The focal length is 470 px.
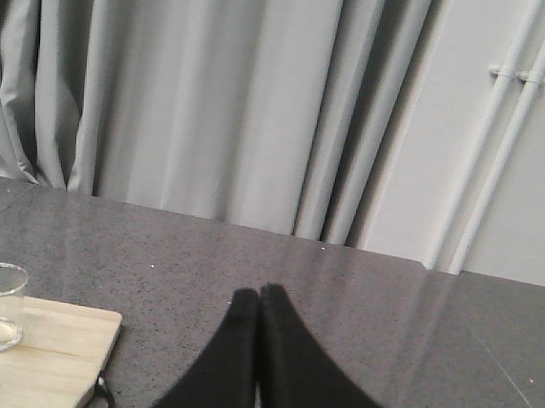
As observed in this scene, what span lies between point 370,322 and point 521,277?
41.1 cm

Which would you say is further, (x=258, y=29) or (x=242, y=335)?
(x=258, y=29)

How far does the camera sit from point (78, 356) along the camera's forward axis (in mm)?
413

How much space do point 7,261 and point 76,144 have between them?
0.258 m

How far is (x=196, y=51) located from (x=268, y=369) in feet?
2.219

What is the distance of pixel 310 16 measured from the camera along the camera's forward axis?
693 mm

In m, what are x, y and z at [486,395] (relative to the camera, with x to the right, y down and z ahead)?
(0.238, 0.213, 0.534)

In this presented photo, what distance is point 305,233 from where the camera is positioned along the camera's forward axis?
82.3 centimetres

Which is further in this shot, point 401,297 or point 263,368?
point 401,297

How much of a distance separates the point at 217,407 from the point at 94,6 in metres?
0.722

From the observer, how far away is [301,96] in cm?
73.2

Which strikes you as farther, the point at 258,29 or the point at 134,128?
the point at 134,128

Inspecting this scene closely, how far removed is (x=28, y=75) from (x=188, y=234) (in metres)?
0.337

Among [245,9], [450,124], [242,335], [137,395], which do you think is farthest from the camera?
[450,124]

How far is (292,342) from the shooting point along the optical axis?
8.8 cm

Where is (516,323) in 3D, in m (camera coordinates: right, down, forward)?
(0.364, 0.178, 0.715)

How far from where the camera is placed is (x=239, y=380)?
7.6 cm

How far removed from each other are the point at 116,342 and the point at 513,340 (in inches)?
20.82

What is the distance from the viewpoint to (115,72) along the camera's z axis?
72.7cm

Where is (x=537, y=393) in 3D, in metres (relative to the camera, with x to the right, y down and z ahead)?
(0.309, 0.221, 0.560)

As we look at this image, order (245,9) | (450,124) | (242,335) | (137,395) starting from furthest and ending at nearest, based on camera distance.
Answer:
1. (450,124)
2. (245,9)
3. (137,395)
4. (242,335)

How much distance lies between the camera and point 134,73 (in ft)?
2.420

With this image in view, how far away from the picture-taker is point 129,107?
0.756m
